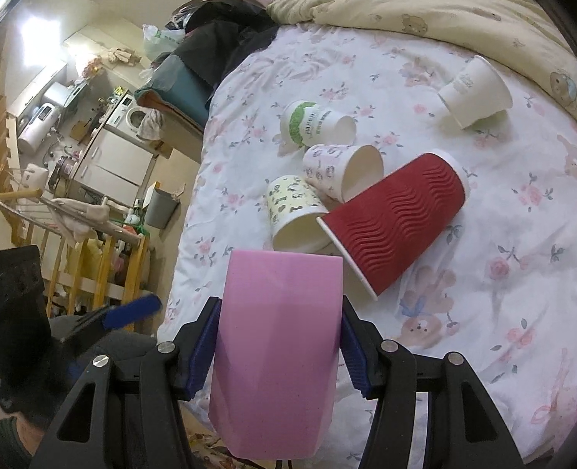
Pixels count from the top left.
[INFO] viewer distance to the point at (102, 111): 195.1 cm.
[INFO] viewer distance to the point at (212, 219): 37.5 cm.
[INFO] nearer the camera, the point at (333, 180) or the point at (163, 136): The point at (333, 180).
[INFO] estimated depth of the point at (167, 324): 31.0 cm.
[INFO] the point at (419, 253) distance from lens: 17.2 cm.
